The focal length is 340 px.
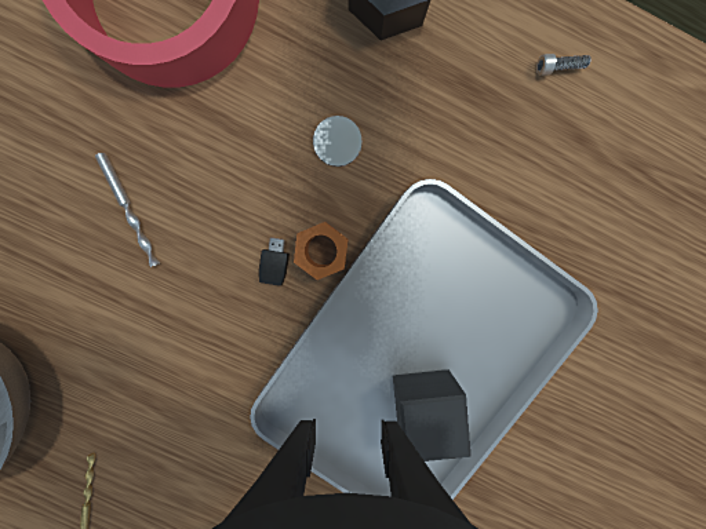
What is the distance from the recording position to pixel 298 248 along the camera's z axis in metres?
0.168

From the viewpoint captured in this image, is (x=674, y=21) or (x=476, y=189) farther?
(x=674, y=21)

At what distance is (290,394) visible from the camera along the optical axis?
0.187m

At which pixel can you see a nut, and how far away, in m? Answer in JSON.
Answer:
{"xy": [302, 251], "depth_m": 0.168}

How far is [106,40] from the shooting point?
149 mm

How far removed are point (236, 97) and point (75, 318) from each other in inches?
5.93

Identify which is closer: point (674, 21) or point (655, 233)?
point (655, 233)

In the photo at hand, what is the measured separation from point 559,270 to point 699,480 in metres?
0.160

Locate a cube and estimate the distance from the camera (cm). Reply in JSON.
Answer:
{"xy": [433, 413], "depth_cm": 15.5}

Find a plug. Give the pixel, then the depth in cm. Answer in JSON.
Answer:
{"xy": [273, 263], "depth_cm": 17.7}

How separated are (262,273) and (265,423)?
8.4 cm

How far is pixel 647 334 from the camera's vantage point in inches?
7.34

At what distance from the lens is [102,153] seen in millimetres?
173

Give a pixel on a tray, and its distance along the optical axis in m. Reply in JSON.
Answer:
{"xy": [425, 321], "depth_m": 0.183}

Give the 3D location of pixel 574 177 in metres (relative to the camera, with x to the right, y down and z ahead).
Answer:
(0.117, -0.046, 0.178)

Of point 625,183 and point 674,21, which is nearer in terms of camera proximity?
point 625,183

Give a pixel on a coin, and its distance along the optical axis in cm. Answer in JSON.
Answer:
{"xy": [337, 141], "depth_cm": 17.4}

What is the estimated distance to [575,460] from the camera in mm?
194

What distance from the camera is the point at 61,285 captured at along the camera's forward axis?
0.184 meters

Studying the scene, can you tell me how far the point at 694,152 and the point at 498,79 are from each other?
0.111 meters

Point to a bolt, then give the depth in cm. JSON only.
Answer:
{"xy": [560, 64], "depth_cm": 16.6}

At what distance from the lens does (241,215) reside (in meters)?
0.180

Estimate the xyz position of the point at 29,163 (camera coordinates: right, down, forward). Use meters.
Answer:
(-0.171, -0.054, 0.178)
